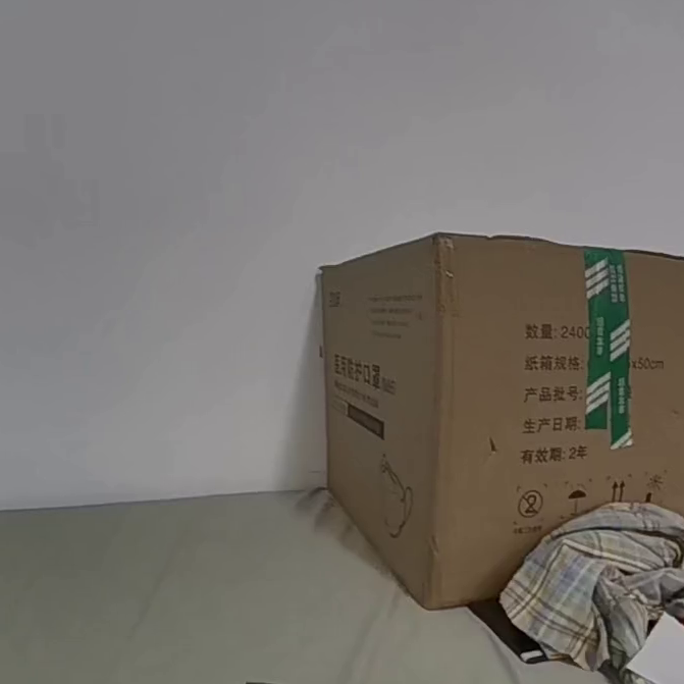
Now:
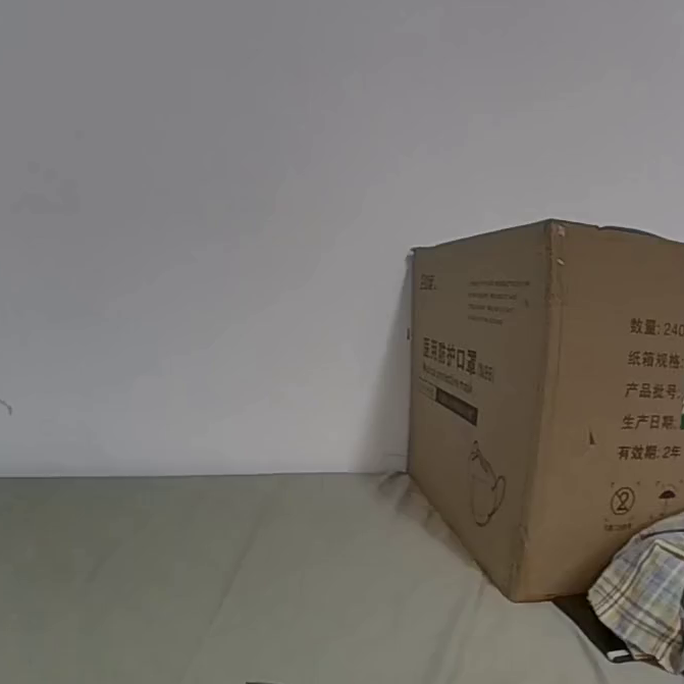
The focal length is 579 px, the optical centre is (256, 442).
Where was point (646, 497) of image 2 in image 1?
[555, 499]
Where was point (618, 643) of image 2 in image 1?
[531, 644]
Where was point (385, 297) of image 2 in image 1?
[296, 316]
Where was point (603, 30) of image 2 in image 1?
[508, 40]
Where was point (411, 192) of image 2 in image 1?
[317, 212]
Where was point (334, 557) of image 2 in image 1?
[250, 576]
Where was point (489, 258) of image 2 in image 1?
[386, 274]
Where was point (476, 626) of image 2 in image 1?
[388, 636]
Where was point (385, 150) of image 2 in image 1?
[290, 172]
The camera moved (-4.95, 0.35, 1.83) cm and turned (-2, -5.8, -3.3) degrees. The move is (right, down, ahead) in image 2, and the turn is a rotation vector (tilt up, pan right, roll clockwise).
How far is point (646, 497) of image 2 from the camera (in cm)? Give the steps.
Same point in image 1: (555, 499)
Lens distortion: too large to triangulate
Depth by eye ≈ 67.4 cm
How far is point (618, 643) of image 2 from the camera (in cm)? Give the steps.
Same point in image 1: (531, 644)
Lens distortion: too large to triangulate
Depth by eye ≈ 58.3 cm
